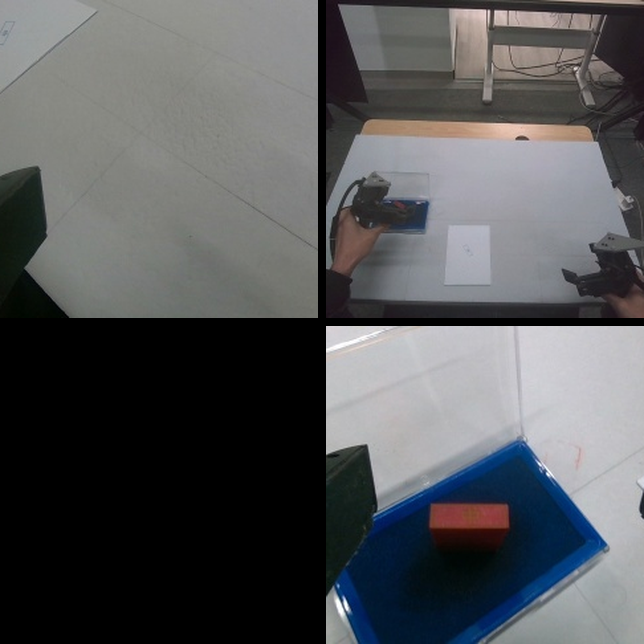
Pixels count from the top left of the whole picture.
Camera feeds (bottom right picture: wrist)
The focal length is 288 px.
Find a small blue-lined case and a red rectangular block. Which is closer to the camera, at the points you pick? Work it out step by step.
Small blue-lined case: pixel (487, 585), depth ≈ 14.6 cm
Red rectangular block: pixel (469, 524), depth ≈ 12.2 cm
Compare the depths: 12.2 < 14.6
Closer: red rectangular block
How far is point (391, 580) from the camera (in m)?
0.143
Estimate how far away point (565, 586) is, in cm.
16.2
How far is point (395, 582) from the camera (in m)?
0.143
